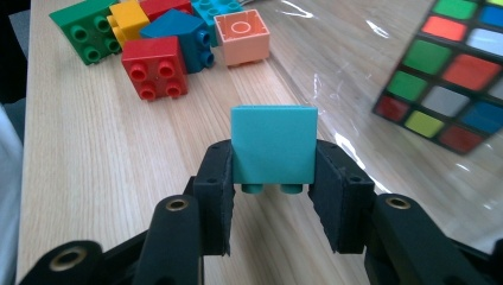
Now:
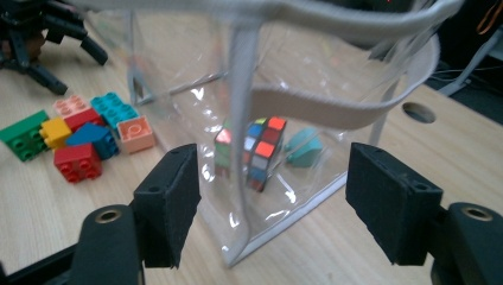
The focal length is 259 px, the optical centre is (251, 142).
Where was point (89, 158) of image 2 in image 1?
[173, 59]
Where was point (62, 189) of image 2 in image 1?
[132, 107]
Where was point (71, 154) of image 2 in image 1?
[148, 51]
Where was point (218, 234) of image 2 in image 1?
hidden
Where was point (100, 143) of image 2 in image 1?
[189, 39]
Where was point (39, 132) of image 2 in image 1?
[107, 19]
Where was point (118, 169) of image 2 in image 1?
[211, 88]
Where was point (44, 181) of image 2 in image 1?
[110, 93]
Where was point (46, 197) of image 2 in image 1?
[111, 116]
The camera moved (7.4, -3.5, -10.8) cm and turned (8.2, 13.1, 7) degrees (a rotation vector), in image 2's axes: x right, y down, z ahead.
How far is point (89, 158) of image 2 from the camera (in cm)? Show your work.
Match in image 1: (173, 59)
Lens distortion: small
Corrected for the turn = (173, 59) rotated by (-8.2, -13.1, -7) degrees = (98, 106)
Disparity in y = 106 - 158 = -52 px
Pixels from centre = 106 - 142 = -36 px
Depth = (focal length × move down - pixels from centre × move ahead) / disparity = (259 × (-3.5) - (-36) × (-10.8)) / (-52) = (-906.5 - 388.8) / (-52) = -1295.3 / (-52) = 24.9 cm
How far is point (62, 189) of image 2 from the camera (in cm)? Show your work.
Match in image 1: (132, 107)
Lens distortion: small
Corrected for the turn = (132, 107) rotated by (-8.2, -13.1, -7) degrees = (50, 163)
Disparity in y = 163 - 189 = -26 px
Pixels from centre = 163 - 142 = 21 px
Depth = (focal length × move down - pixels from centre × move ahead) / disparity = (259 × (-3.5) - 21 × (-10.8)) / (-26) = (-906.5 - (-226.8)) / (-26) = -679.7 / (-26) = 26.1 cm
